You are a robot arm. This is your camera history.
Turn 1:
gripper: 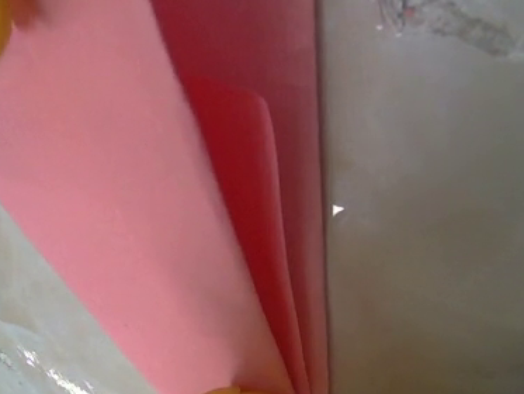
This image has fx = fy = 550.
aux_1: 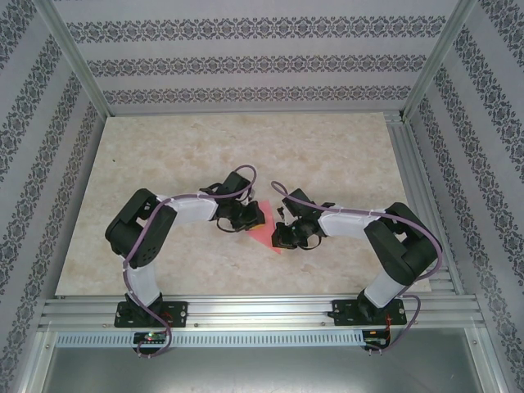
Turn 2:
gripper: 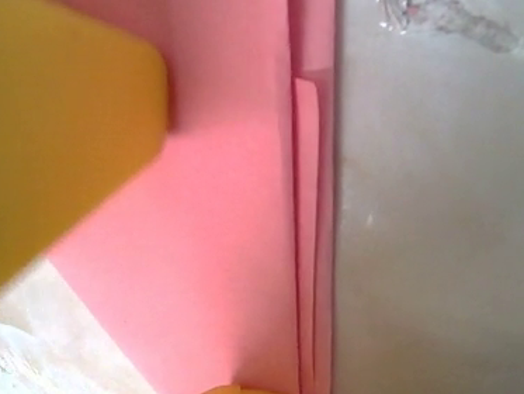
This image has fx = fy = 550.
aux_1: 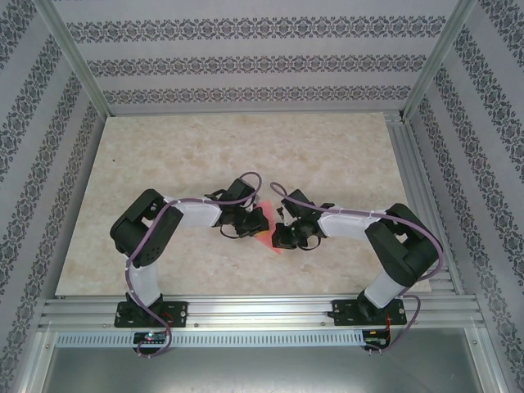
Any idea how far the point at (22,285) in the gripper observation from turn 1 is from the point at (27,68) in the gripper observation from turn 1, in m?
0.051 m.
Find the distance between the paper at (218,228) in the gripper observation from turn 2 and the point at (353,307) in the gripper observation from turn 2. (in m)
0.022 m.
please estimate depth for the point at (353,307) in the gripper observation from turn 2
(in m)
0.074 m.
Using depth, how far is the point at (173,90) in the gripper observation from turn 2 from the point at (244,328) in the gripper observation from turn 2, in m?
0.036 m.
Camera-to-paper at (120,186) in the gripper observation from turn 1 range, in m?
0.085 m.
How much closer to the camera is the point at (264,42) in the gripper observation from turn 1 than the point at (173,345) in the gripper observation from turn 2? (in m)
0.030 m.
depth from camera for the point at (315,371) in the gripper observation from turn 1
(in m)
0.079 m.
